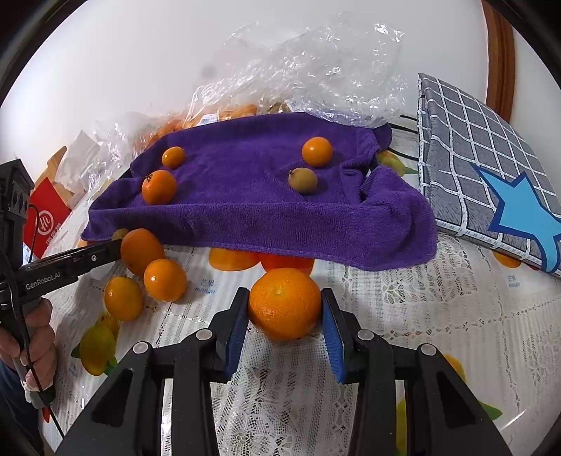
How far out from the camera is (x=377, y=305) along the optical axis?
11.9 centimetres

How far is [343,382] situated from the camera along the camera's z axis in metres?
0.064

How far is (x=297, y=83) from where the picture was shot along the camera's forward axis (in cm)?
27.7

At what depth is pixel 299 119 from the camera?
0.261 metres

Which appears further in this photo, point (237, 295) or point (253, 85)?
point (253, 85)

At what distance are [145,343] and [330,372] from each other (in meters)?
0.092

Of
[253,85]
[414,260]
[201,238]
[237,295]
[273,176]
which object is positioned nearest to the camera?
[237,295]

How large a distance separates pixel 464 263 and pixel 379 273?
0.073 meters

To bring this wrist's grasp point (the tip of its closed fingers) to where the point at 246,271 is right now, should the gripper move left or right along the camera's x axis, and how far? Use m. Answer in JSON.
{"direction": "left", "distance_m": 0.028}

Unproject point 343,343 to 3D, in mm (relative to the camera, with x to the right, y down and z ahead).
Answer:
(23, 40, 75)

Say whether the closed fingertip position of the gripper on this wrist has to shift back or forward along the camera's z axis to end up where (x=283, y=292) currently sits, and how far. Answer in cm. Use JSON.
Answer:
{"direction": "back", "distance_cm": 2.7}

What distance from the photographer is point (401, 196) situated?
0.395 feet

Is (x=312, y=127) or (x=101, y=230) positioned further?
(x=312, y=127)

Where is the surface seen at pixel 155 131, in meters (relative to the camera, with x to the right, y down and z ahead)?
(-0.276, -0.231, 0.360)

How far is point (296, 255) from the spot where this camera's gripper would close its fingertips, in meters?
0.033

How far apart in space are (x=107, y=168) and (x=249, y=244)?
0.402 meters

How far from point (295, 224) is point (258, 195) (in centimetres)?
7.5

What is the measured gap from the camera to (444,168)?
175 millimetres

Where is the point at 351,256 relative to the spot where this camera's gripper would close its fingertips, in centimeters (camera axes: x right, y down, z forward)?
(4.2, -2.5, 0.7)

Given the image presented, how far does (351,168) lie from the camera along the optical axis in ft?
0.611

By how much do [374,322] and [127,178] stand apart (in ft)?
1.099

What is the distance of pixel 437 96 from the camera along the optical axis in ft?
0.674

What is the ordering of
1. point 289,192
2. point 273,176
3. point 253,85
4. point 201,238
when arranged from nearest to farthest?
1. point 201,238
2. point 289,192
3. point 273,176
4. point 253,85

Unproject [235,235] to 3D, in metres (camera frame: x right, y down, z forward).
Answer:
(-0.036, -0.002, 0.155)

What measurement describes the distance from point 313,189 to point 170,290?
138 mm

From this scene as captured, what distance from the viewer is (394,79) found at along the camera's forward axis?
197mm

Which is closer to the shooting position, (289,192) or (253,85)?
(289,192)
